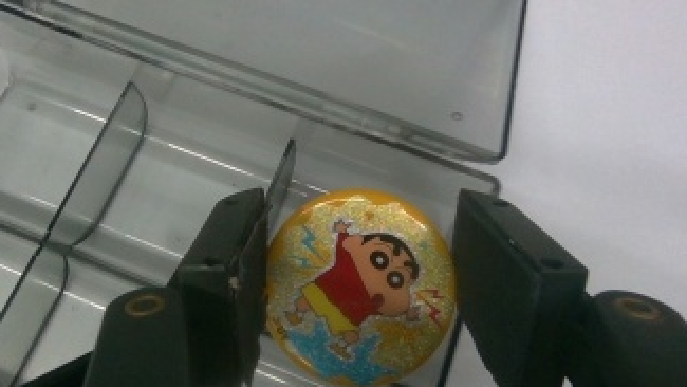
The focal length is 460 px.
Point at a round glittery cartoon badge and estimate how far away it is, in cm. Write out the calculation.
Location: (360, 261)
Edge pixels: (360, 191), (360, 383)
Apparent size = 383 - 191 = 192 px
True size ≈ 3.6 cm
Distance = focal length × true size / apparent size = 460 × 3.6 / 192 = 8.6 cm
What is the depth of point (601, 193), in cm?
17.5
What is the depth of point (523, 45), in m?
0.192
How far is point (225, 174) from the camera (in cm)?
17.2
